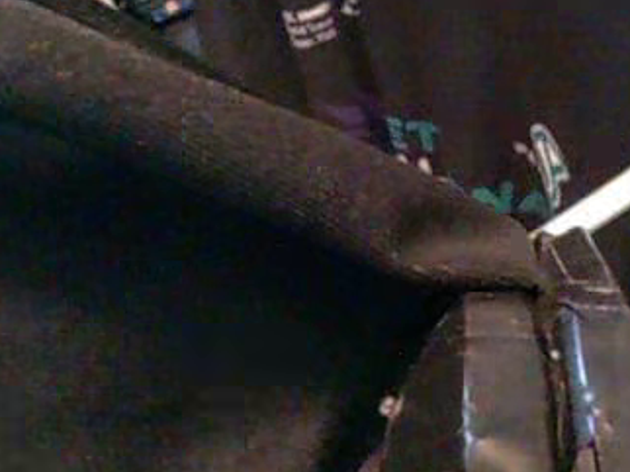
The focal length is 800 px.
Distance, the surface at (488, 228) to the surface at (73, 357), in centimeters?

5 centimeters

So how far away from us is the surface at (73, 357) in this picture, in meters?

0.11 meters

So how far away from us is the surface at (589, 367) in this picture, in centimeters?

7 centimeters

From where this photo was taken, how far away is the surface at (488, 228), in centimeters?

9 centimeters

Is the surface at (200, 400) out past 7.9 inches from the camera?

Nope

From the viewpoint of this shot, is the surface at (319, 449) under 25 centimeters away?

Yep

